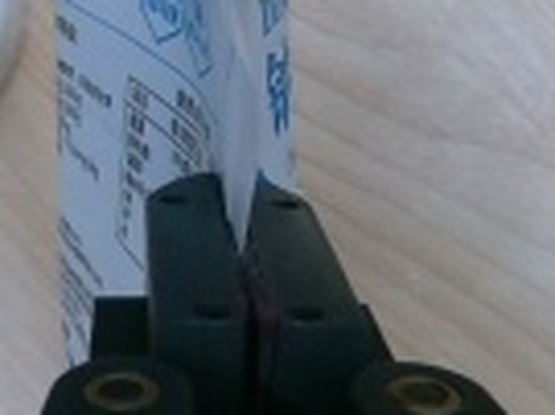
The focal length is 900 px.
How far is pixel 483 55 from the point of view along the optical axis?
25.7 centimetres

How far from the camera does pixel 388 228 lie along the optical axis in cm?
25.3

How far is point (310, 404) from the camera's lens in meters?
0.082

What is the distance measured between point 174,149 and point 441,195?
0.420ft

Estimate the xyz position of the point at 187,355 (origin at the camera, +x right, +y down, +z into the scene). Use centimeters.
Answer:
(-0.8, 1.3, 8.0)

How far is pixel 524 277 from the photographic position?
0.256 m

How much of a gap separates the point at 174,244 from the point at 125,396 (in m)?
0.024

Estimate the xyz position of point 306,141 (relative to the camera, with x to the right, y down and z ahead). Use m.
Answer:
(0.007, -0.018, 0.252)

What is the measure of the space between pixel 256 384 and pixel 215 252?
0.67 inches

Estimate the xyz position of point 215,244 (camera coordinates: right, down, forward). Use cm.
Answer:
(-0.7, 0.4, 9.6)

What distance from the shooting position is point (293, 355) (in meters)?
0.081

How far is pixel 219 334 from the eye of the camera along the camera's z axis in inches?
3.18

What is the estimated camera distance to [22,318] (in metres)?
0.241

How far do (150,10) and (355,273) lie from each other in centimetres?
13.5

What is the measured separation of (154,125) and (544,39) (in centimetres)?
15.3

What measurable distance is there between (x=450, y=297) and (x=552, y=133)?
0.174 ft

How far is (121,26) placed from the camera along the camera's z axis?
13.7cm

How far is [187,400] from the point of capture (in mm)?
72
